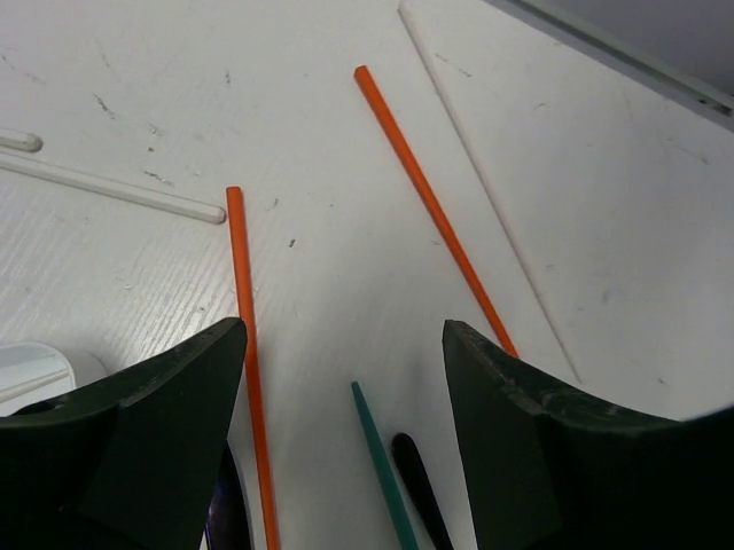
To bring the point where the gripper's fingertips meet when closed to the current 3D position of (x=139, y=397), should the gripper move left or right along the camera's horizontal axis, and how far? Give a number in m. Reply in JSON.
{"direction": "left", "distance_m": 0.035}

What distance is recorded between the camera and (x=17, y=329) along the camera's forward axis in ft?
0.60

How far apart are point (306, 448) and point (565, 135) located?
225mm

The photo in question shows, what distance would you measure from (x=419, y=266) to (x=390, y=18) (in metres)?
0.14

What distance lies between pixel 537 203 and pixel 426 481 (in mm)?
158

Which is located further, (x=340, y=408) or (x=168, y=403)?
(x=340, y=408)

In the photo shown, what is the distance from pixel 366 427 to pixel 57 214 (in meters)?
0.17

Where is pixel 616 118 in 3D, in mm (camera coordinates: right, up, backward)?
(159, 99, -275)

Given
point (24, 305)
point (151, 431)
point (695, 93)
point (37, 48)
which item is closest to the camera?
point (151, 431)

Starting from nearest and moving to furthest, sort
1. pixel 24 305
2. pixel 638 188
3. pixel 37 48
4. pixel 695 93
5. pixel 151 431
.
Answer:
1. pixel 151 431
2. pixel 24 305
3. pixel 37 48
4. pixel 638 188
5. pixel 695 93

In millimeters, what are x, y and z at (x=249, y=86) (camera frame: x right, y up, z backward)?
(-55, 98, -228)

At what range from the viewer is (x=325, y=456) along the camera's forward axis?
199 mm

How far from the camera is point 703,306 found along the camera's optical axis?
0.26m

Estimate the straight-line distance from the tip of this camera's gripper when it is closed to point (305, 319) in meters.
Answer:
0.06

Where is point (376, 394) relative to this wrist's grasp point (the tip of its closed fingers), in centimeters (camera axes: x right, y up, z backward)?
(1.4, -3.7, -6.0)

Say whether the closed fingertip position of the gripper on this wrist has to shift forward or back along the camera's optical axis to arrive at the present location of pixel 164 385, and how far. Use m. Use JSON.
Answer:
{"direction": "back", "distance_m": 0.059}

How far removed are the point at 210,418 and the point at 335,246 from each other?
119mm

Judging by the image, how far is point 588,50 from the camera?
29.0 cm

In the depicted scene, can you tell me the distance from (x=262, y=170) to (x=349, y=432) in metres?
0.13

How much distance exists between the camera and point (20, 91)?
204mm

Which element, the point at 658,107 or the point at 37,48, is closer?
the point at 37,48

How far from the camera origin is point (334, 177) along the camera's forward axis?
0.746ft

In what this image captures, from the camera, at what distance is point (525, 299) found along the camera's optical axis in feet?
0.77

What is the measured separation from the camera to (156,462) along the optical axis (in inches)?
3.40

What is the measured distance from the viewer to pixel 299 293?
21.1 cm

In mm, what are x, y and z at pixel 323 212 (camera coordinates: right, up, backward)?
(-17, 33, -222)

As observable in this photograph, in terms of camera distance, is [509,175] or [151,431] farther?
[509,175]
